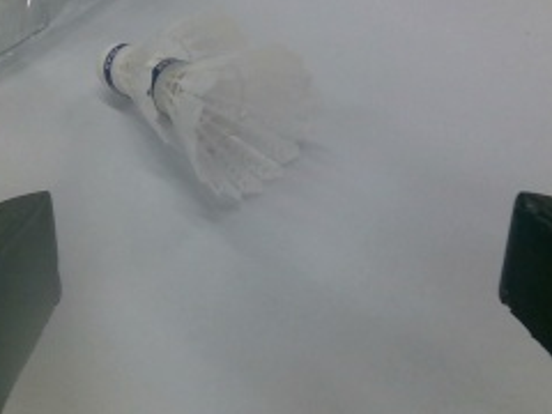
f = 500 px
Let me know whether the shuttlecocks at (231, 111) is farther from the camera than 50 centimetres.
No

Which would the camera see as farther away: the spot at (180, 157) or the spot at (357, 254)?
Farther: the spot at (180, 157)

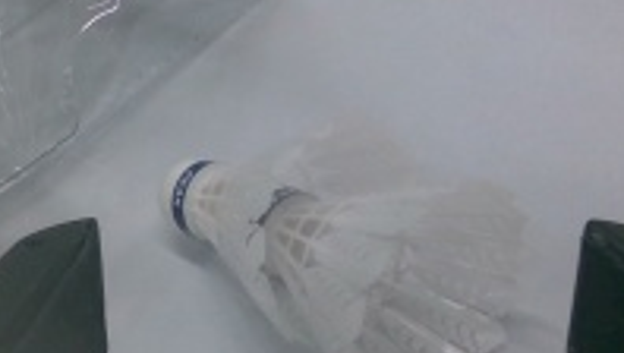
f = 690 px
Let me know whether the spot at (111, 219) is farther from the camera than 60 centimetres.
No

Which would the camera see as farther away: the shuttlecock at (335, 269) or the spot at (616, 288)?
Farther: the shuttlecock at (335, 269)

